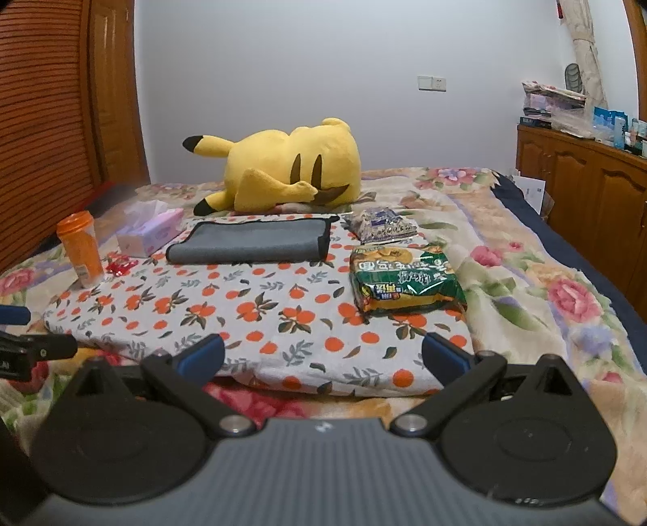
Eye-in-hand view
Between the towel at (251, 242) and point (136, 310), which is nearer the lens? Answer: Point (136, 310).
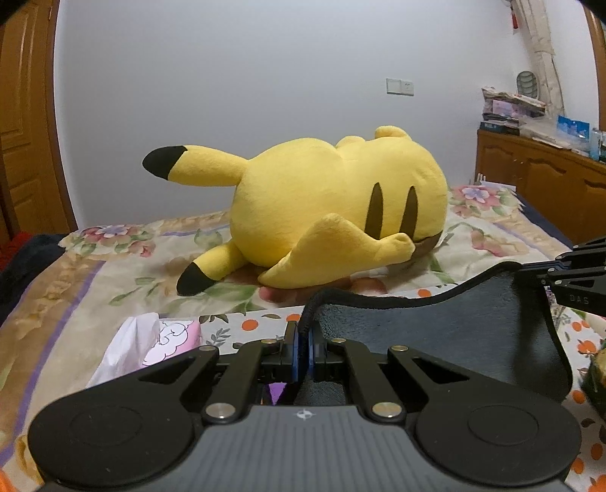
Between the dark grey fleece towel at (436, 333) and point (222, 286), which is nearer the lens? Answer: The dark grey fleece towel at (436, 333).
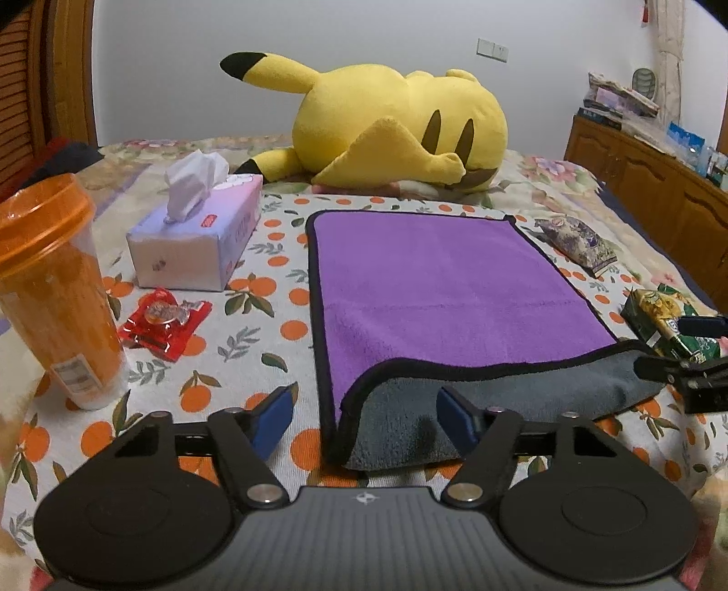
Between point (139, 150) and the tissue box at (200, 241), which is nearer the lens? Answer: The tissue box at (200, 241).
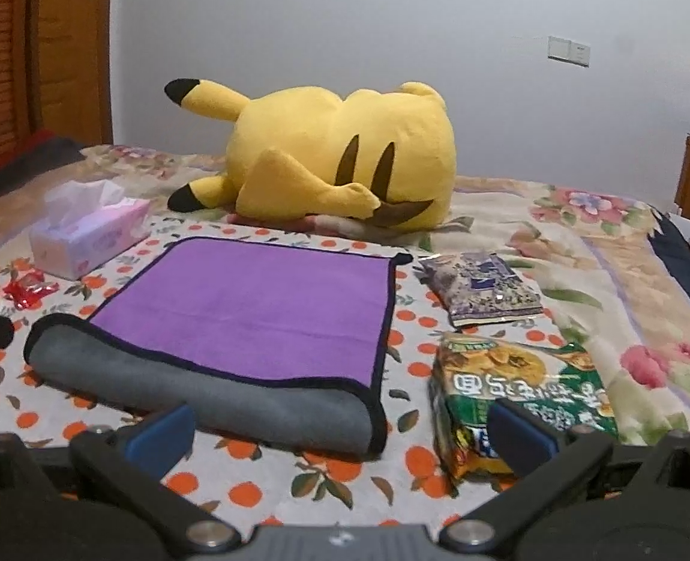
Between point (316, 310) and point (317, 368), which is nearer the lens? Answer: Point (317, 368).
